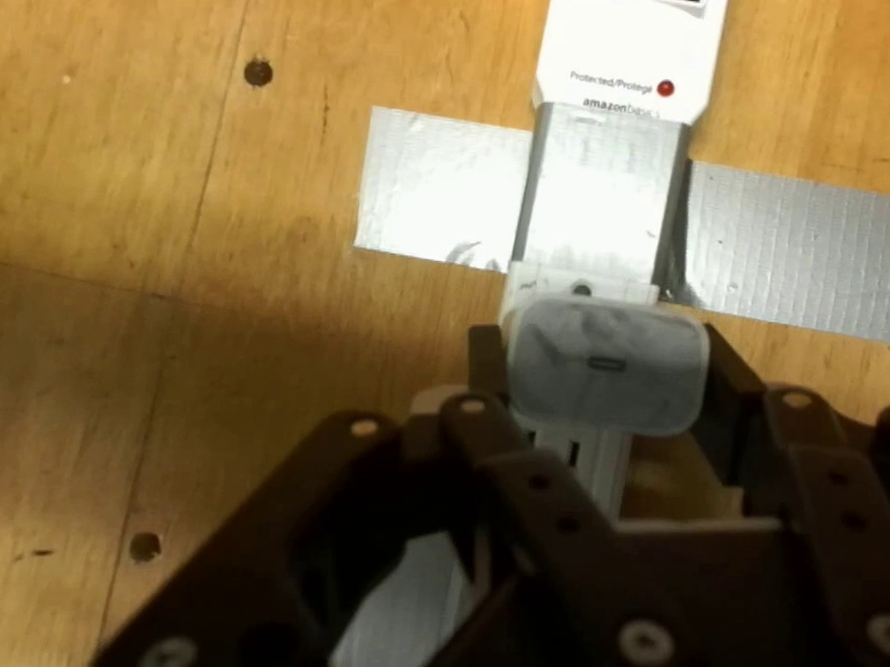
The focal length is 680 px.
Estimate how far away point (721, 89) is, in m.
0.224
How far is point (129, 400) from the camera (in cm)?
22.6
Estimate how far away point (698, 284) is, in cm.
21.9
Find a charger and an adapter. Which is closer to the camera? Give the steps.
Charger: at (608, 374), depth ≈ 15.3 cm
Adapter: at (631, 55), depth ≈ 19.8 cm
Compare the depths: 15.3 < 19.8
Closer to the camera: charger
